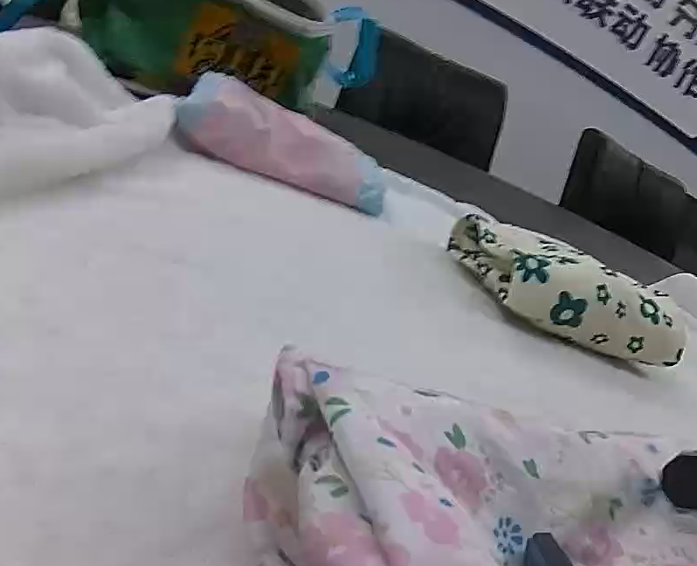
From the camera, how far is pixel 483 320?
43.7 centimetres

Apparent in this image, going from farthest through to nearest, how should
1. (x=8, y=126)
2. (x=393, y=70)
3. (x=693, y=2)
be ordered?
(x=693, y=2)
(x=393, y=70)
(x=8, y=126)

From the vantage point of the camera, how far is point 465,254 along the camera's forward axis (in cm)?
51.7

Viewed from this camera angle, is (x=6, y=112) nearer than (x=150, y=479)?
No

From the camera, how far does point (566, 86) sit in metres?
2.896

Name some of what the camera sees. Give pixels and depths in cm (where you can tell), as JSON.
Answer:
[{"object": "pink floral cotton garment", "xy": [452, 500]}, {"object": "white fleecy tabletop", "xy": [15, 378], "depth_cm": 20.2}]

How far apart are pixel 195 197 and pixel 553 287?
251mm

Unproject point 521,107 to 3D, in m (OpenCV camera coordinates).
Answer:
(0.768, -0.834, 2.899)

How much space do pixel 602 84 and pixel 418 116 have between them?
5.296ft

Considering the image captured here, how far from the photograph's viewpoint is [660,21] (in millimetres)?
2799

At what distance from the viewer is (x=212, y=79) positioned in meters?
0.543

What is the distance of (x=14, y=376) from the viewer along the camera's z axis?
0.202m

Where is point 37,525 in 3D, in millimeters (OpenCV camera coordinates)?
(-87, 60, 154)

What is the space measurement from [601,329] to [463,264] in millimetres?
124

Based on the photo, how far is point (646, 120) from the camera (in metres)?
3.055

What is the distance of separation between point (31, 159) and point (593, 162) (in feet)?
5.705

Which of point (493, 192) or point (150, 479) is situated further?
point (493, 192)

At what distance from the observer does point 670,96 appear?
300.3cm
